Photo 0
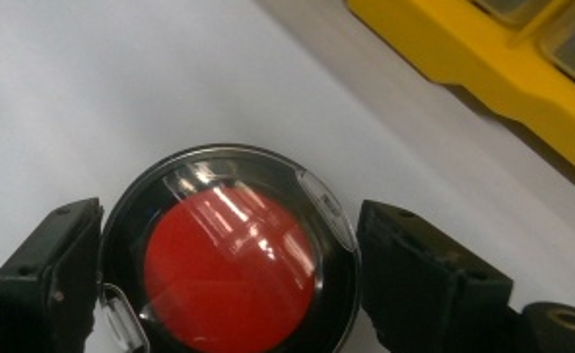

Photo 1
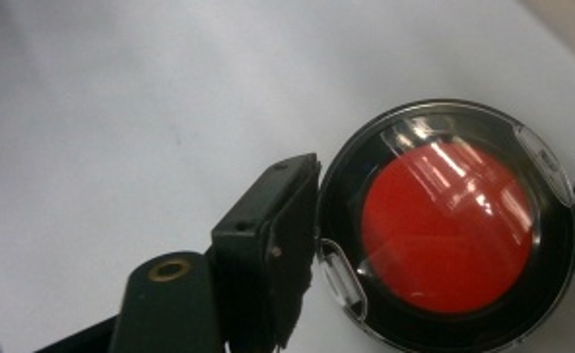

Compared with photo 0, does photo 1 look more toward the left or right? left
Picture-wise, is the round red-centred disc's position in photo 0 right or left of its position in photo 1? left
